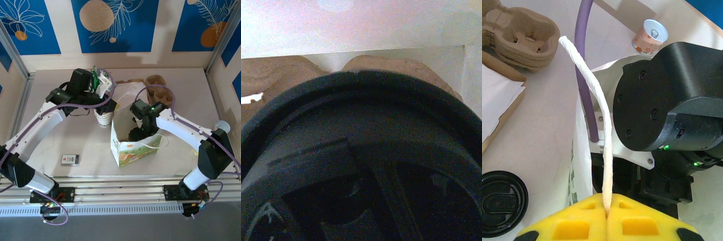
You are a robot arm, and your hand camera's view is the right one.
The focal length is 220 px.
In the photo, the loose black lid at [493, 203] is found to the left of the gripper.
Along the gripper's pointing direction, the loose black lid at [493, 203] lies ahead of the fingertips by 7 inches.
